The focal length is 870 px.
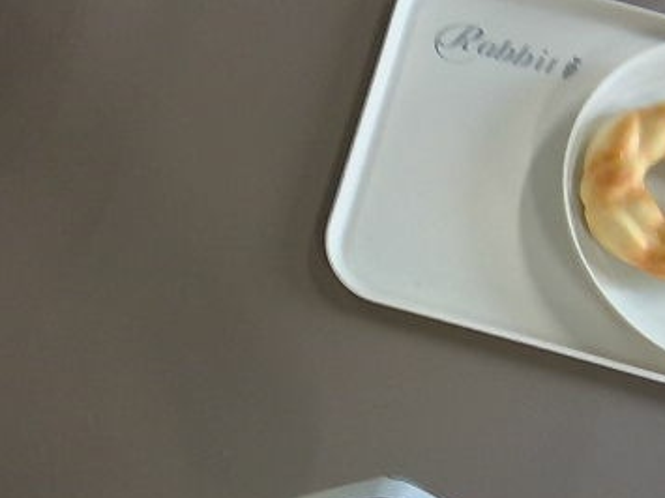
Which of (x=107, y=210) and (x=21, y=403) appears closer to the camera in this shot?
(x=21, y=403)

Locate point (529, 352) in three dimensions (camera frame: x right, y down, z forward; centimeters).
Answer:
(10.9, 5.7, 48.3)

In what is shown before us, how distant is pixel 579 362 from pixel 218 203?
0.221 meters

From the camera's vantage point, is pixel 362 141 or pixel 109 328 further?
pixel 362 141

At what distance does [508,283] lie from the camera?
0.493 meters

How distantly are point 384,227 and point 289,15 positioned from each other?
5.80 inches

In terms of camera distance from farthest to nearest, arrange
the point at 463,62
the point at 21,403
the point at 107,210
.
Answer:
the point at 463,62 → the point at 107,210 → the point at 21,403

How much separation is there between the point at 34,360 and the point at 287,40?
237mm

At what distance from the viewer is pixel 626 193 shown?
1.579ft

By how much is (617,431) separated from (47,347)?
31.0cm

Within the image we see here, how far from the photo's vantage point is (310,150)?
509 millimetres

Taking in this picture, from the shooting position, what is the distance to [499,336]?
482 mm

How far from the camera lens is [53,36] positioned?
51.7cm

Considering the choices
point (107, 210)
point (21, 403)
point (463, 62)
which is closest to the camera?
point (21, 403)

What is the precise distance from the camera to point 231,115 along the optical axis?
512 millimetres

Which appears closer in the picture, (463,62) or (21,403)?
(21,403)

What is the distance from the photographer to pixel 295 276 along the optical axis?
48.7cm

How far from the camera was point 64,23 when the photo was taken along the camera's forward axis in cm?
52.0

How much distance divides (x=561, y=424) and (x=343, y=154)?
0.637ft

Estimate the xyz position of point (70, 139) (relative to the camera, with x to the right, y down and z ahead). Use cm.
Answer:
(-15.1, -6.3, 49.9)

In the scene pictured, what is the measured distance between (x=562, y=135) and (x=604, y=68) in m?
0.055

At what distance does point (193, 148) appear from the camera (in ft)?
1.653

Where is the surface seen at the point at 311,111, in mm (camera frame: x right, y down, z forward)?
(-12, -82, 517)
